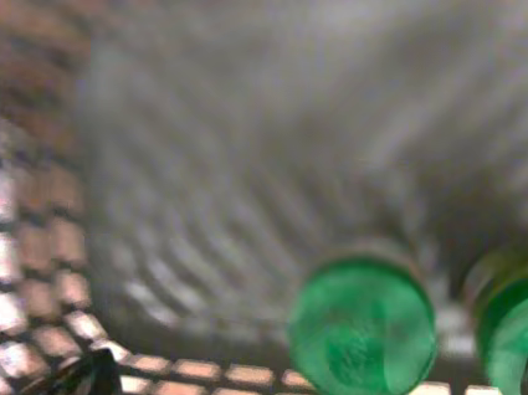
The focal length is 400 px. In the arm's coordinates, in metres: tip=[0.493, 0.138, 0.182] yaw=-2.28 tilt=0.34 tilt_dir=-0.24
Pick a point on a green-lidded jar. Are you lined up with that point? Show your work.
Green-lidded jar: pixel (360, 327)
Spot straight below the gripper: (355, 281)
Offset right in the image ≈ 0.002 m
Offset up in the image ≈ -0.019 m
Image right, in the arm's axes = (cos(yaw), sin(yaw)) = (cos(-2.28), sin(-2.28)) = (-0.651, -0.759)
Image up, in the arm's axes = (-sin(yaw), cos(yaw)) = (0.759, -0.651)
Move = offset right * image right + offset up * image up = 0.002 * (-0.651, -0.759) + (-0.019) * (0.759, -0.651) = (-0.016, 0.011) m
Target = tip + move = (0.493, 0.138) + (-0.016, 0.011) = (0.477, 0.149) m
Distance to move = sqrt((-0.016)^2 + 0.011^2) = 0.019 m
Lined up (within 0.02 m)? 0.019 < 0.02, so yes
